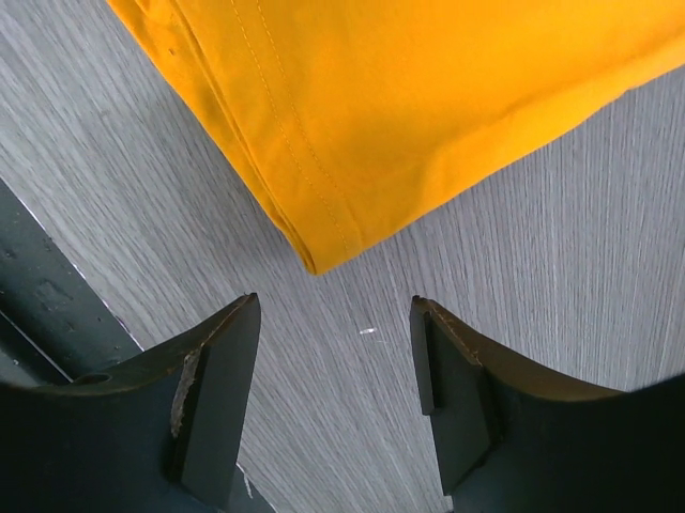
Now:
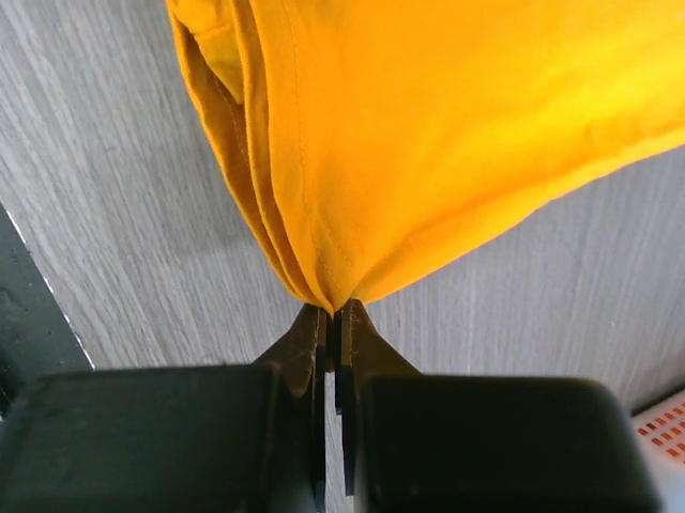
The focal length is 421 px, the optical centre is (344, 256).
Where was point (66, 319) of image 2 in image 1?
[105, 304]
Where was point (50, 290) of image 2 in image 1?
[82, 276]
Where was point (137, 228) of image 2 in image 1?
[153, 198]
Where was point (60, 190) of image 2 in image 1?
[64, 168]
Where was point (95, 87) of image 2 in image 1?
[71, 41]
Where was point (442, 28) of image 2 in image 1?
out of view
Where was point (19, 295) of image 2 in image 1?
[62, 284]
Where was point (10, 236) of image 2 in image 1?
[36, 225]
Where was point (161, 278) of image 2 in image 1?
[190, 251]
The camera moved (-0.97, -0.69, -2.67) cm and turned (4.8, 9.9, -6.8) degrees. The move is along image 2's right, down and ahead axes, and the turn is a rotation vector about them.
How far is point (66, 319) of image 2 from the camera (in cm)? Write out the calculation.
Match in image 1: (105, 304)
Lens distortion: small
Corrected for the turn = (105, 304) rotated by (-4.8, -9.9, 6.8) degrees = (-13, 311)
Shift in x = -13 - 66 = -79 px
Pixels from centre = -13 - 344 = -357 px
Depth = (focal length · move right - pixels from centre · move ahead) / shift = (421 · (-0.97) - (-357) · (-2.67)) / (-79) = (-408.37 - 953.19) / (-79) = -1361.56 / (-79) = 17.2 cm
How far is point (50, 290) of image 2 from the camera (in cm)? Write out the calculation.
Match in image 1: (82, 276)
Lens distortion: small
Corrected for the turn = (82, 276) rotated by (-4.8, -9.9, 6.8) degrees = (-37, 276)
Shift in x = -37 - 50 = -87 px
Pixels from centre = -37 - 344 = -381 px
Depth = (focal length · move right - pixels from centre · move ahead) / shift = (421 · (-0.97) - (-381) · (-2.67)) / (-87) = (-408.37 - 1017.27) / (-87) = -1425.64 / (-87) = 16.4 cm
